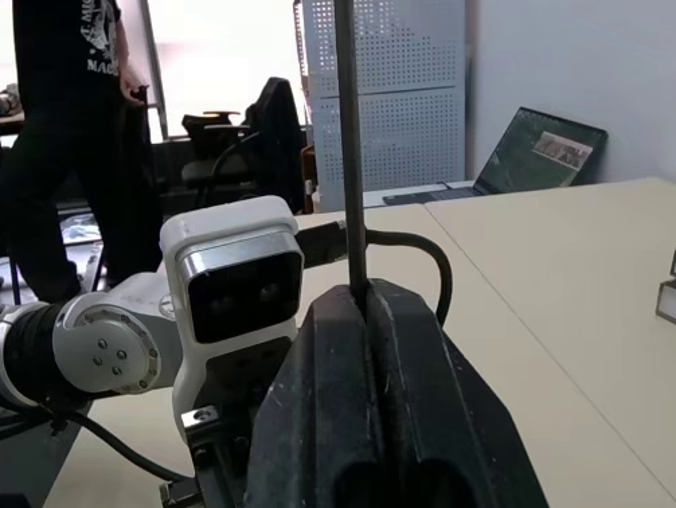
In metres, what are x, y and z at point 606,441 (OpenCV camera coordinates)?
(0.175, 0.122, 0.353)

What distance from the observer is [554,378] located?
41.3cm

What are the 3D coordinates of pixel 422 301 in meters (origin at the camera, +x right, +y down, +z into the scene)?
(0.013, 0.007, 0.083)

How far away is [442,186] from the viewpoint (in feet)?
4.079

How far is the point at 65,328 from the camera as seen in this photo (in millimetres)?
254

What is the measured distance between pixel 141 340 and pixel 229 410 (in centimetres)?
7.2

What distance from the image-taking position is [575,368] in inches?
16.61

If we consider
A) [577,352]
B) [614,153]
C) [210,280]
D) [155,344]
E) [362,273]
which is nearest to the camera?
[362,273]

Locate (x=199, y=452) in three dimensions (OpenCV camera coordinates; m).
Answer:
(-0.052, 0.075, 0.195)

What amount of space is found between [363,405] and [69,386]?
0.847 feet

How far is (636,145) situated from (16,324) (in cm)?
87.4

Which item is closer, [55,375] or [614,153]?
[55,375]

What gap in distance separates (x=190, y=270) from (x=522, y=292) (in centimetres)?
42.6

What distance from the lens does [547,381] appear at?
41.0 centimetres

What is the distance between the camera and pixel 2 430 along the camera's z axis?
0.911ft

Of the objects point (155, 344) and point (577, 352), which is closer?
point (155, 344)

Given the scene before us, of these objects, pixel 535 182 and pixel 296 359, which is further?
pixel 535 182

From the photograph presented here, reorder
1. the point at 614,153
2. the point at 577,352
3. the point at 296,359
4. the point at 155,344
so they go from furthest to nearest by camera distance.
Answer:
the point at 614,153, the point at 577,352, the point at 155,344, the point at 296,359

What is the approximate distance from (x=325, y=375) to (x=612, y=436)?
1.173ft

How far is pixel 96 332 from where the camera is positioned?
0.252 m

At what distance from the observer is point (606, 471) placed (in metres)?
0.331

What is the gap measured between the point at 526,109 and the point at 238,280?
1074mm

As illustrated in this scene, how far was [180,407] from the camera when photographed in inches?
8.15
